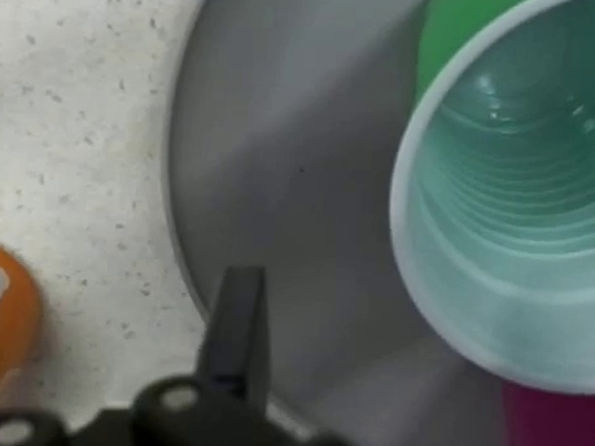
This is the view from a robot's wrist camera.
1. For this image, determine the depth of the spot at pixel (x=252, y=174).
12.3 inches.
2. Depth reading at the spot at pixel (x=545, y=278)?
9.2 inches.
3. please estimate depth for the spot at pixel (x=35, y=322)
13.0 inches.
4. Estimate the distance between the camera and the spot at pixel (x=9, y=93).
11.9 inches.
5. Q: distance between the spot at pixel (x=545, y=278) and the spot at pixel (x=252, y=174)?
4.4 inches.
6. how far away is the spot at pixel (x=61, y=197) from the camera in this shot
12.6 inches.
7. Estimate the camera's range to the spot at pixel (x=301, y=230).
12.7 inches.
